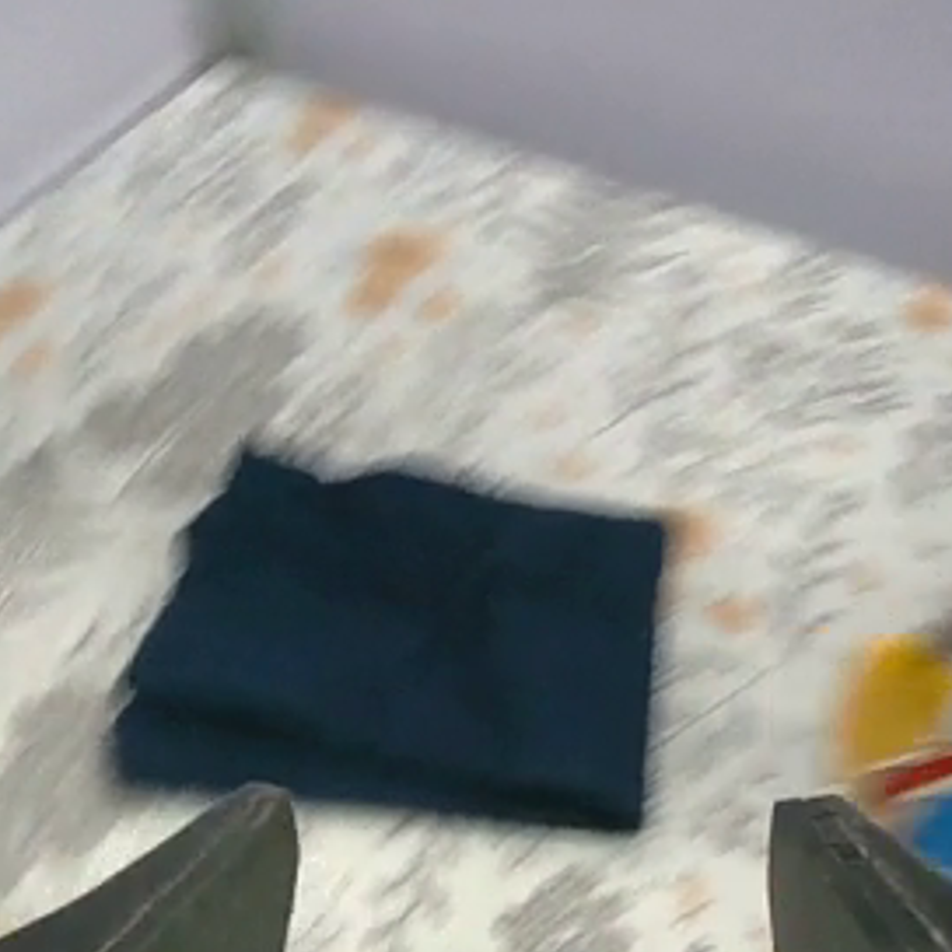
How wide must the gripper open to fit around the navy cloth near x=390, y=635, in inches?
5.8 inches
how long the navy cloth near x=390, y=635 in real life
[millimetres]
208 millimetres
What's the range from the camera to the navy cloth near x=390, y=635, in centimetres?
57.5 centimetres
